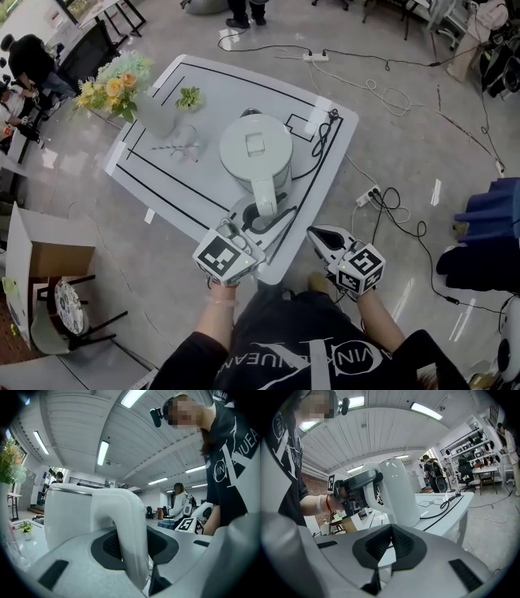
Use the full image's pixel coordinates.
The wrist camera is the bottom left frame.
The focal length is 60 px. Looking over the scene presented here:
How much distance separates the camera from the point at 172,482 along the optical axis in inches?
159.62

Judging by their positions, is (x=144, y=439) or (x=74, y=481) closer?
(x=144, y=439)

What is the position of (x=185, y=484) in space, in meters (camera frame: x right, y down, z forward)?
(4.306, -0.743, 3.994)

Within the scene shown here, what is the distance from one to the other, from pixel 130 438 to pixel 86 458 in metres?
2.18

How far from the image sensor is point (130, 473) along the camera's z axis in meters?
3.38

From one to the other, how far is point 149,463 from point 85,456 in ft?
9.15

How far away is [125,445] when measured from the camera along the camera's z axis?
1748 millimetres

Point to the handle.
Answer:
(130, 540)

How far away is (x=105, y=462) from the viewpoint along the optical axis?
8.565 feet

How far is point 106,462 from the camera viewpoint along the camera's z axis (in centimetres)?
217.6

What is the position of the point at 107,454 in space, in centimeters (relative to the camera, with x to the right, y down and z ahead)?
(-98.5, -160.9, 213.9)

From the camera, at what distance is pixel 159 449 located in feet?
5.80

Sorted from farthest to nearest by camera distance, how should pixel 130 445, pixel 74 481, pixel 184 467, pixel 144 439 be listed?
1. pixel 74 481
2. pixel 184 467
3. pixel 130 445
4. pixel 144 439

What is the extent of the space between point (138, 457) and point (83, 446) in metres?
2.19

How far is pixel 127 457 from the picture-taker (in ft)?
7.59

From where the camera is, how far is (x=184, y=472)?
2.71 metres

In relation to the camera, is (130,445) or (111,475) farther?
(111,475)

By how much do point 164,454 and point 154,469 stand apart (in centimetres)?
124.4
